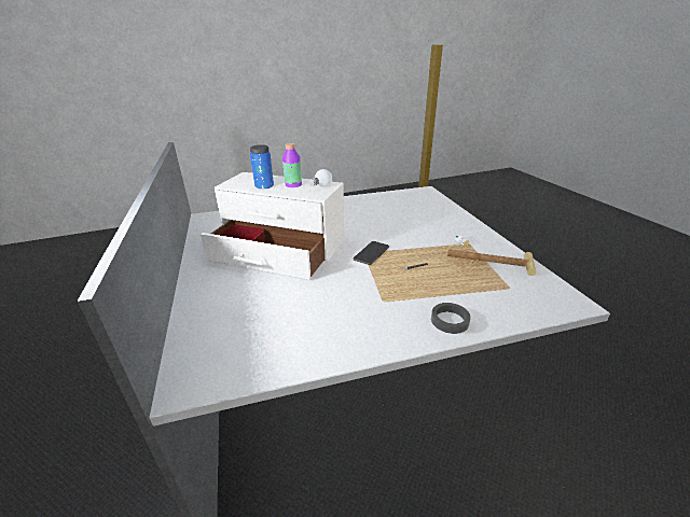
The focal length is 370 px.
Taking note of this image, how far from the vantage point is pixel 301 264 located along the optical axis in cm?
113.7

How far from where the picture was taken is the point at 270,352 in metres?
0.901

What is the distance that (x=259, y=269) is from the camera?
1.211 metres

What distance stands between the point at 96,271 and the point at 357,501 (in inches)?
43.94

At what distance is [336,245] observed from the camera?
132.6 cm

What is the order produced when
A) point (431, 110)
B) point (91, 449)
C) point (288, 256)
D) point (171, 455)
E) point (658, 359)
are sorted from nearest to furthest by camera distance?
1. point (171, 455)
2. point (288, 256)
3. point (91, 449)
4. point (658, 359)
5. point (431, 110)

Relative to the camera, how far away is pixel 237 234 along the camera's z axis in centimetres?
137.4

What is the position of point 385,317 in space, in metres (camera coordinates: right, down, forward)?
(0.111, 0.162, 1.009)

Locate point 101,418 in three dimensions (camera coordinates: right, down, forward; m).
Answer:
(-1.023, 0.673, 1.543)

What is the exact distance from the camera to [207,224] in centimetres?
153.4

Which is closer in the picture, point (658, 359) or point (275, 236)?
point (275, 236)

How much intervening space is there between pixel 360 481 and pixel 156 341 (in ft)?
2.932

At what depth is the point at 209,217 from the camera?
1599 millimetres

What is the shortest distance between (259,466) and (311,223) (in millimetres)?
926

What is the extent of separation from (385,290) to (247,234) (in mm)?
575

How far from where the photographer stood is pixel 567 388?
1.640 m

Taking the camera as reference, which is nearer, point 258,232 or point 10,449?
point 258,232

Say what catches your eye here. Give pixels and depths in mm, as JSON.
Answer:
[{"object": "bottle", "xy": [291, 167], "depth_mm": 1214}, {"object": "hammer", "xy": [500, 260], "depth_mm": 1221}, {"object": "phone", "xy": [371, 252], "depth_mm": 1297}]
